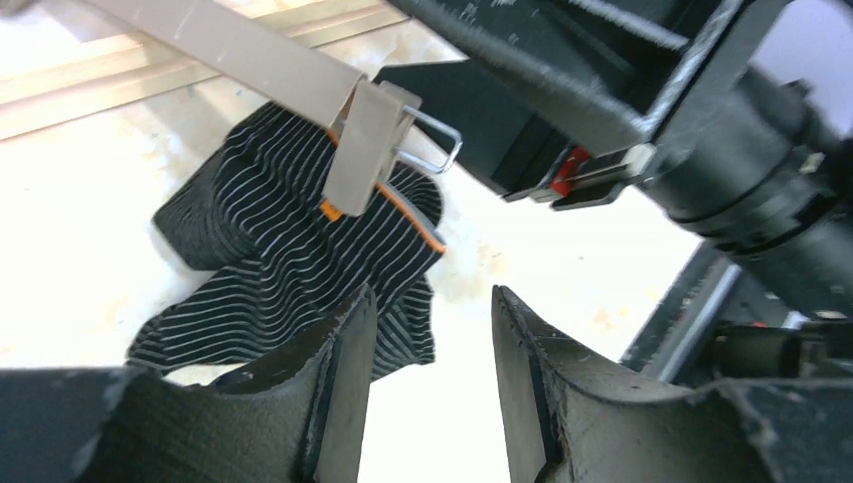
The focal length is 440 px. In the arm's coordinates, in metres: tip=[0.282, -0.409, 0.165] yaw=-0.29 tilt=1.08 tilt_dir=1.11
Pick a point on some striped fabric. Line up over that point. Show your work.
Striped fabric: at (246, 228)
Spot straight below the gripper: (365, 309)
Error right in the image ≈ -0.066 m
Error up in the image ≈ 0.030 m
Image right, in the arm's axes = (cos(yaw), sin(yaw)) = (cos(-0.29), sin(-0.29)) = (0.958, -0.286)
Image up, in the arm's axes = (-sin(yaw), cos(yaw)) = (0.286, 0.958)
Move = error right × image right + error up × image up = -0.066 × (0.958, -0.286) + 0.030 × (0.286, 0.958) = (-0.055, 0.048) m
Goal = tip + move = (0.282, -0.409) + (-0.055, 0.048) = (0.227, -0.361) m
Distance to move = √((-0.055)² + 0.048²) = 0.073 m
Lined up already (within 0.02 m)? 0.073 ≥ 0.02, so no
